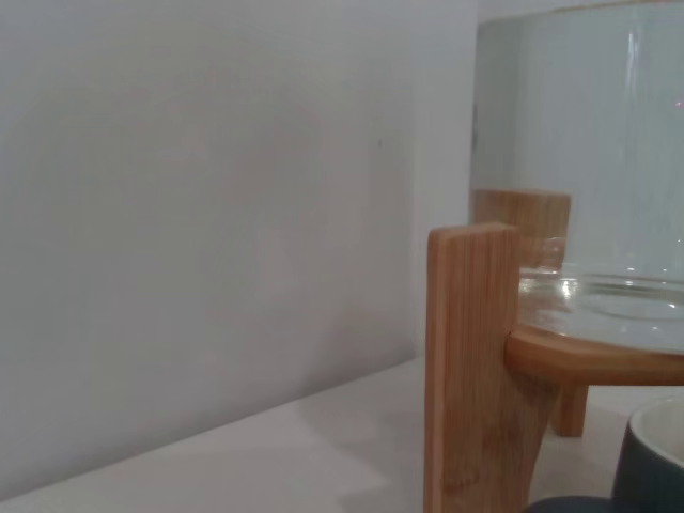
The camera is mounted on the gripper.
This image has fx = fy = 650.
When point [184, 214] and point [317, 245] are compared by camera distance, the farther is point [317, 245].
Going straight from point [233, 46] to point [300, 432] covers 22.7cm.
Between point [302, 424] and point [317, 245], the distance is 11.7cm.
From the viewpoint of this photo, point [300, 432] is 39.1cm away.
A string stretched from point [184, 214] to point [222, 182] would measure 3.0cm.
